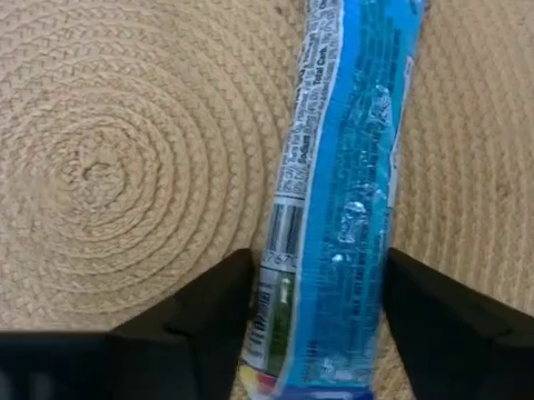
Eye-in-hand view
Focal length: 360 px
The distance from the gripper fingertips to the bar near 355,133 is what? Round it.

~0.04 metres

